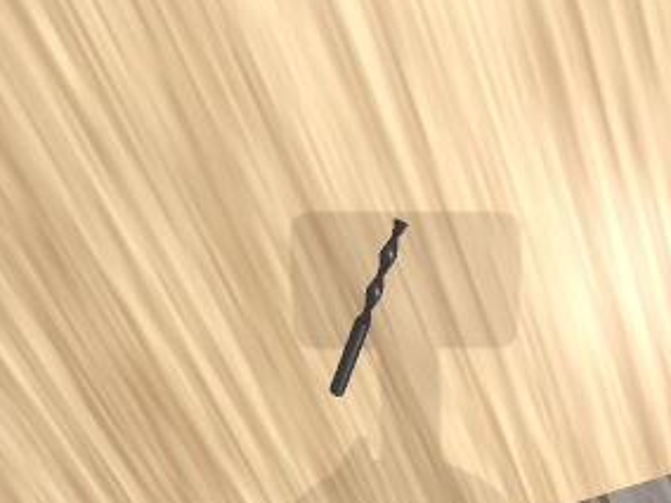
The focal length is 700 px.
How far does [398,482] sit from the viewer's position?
0.798 feet

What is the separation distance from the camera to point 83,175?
210 millimetres

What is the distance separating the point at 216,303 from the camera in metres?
0.222

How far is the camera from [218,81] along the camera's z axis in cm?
19.7

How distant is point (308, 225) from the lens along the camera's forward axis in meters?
0.211
